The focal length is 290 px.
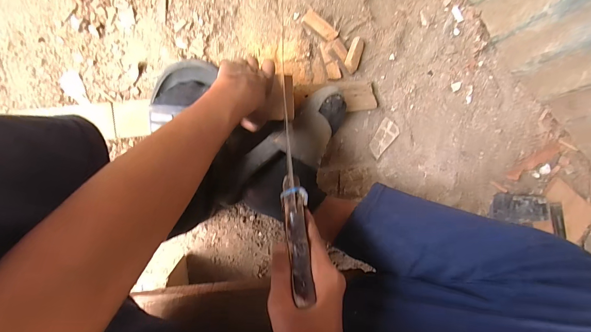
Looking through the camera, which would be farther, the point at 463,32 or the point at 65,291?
the point at 463,32

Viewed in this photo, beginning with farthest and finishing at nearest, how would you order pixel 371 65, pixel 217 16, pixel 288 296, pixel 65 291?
pixel 371 65, pixel 217 16, pixel 288 296, pixel 65 291

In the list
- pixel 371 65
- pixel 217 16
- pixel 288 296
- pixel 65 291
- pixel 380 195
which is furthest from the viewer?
pixel 371 65

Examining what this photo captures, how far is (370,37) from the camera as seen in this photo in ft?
1.879

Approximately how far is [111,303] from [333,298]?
17.2cm

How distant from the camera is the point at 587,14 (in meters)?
0.462

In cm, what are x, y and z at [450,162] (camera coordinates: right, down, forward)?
(32.8, -0.8, 61.4)

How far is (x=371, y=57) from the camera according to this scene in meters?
0.570

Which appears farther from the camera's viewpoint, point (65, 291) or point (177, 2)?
point (177, 2)

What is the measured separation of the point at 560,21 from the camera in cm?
49.5

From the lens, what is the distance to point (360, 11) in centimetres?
57.0

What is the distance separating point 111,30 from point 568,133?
3.076 feet

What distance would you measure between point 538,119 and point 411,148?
0.294 m

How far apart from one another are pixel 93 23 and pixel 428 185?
0.693 metres

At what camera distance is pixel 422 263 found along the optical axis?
0.357 metres

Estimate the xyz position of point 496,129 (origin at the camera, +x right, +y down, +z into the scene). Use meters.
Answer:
(0.432, -0.079, 0.625)

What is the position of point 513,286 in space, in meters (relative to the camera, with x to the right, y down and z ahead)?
(0.231, 0.127, 0.308)

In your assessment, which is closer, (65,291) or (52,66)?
(65,291)

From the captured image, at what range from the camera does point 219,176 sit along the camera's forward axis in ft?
1.627

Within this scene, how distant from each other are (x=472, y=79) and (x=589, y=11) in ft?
0.605

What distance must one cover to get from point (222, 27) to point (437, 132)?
47.1cm

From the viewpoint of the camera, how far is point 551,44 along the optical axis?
52.9 centimetres

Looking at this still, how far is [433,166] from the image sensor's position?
0.610m
